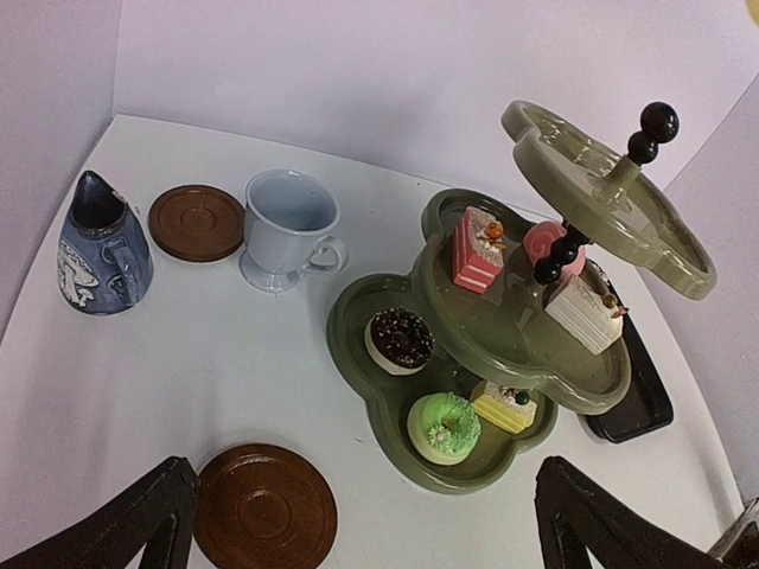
State which side of the image the white mug should be moved toward to align with the gripper. Return JSON.
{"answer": "right"}

which way from the gripper is the blue-grey pot at (103, 254) in the image, left or right? Return JSON.
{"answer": "left"}

Does the green doughnut show up to the right of the hand in the frame? Return JSON.
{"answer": true}

